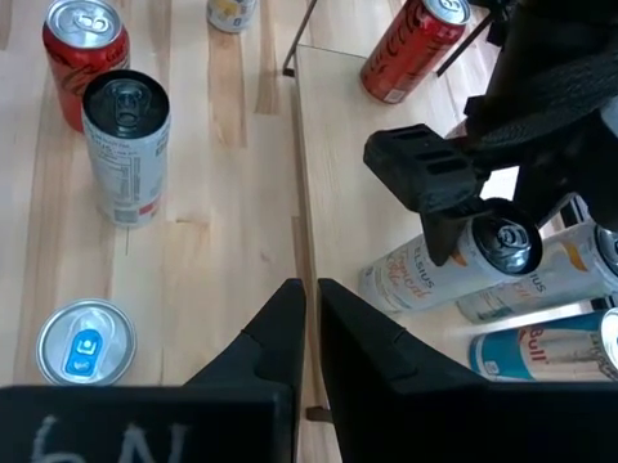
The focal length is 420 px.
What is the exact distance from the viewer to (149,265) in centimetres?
38.2

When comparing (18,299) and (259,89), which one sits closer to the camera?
(18,299)

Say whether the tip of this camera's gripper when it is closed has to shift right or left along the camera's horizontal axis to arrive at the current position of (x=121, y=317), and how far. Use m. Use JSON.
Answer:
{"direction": "left", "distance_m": 0.113}

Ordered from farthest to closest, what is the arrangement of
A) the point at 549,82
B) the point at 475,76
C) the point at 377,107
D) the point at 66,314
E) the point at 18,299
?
1. the point at 475,76
2. the point at 377,107
3. the point at 18,299
4. the point at 66,314
5. the point at 549,82

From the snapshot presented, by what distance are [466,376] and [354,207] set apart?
1.230ft

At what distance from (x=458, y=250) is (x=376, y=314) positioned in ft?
0.691

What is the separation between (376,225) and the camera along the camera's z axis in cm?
43.6

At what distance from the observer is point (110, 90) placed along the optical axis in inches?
10.35

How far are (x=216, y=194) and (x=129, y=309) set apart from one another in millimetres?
143

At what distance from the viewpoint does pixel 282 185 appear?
465 mm

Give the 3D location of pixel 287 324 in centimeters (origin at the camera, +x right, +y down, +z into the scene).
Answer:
(-0.4, 1.7, 7.7)

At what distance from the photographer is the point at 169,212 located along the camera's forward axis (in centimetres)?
40.7

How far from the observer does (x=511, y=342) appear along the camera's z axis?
373 mm

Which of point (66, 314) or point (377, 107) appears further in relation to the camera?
point (377, 107)

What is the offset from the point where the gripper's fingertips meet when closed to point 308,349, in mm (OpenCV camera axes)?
(-4, 96, 297)

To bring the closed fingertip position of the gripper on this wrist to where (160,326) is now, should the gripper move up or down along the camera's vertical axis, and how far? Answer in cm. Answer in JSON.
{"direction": "down", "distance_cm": 6.7}

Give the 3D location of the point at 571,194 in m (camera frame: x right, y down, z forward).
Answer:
(0.162, -0.023, 0.270)

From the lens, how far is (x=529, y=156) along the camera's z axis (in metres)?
0.228

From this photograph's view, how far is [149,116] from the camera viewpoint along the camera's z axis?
0.268 metres

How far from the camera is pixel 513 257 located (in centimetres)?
27.0

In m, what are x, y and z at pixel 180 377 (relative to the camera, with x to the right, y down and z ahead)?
(-0.112, 0.127, 0.358)

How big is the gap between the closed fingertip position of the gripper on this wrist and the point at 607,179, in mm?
171

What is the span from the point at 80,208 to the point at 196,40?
0.254m

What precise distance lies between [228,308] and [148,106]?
20.2cm

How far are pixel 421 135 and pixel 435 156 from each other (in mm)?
19

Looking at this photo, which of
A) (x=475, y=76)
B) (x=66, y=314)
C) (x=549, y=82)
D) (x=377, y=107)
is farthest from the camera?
(x=475, y=76)
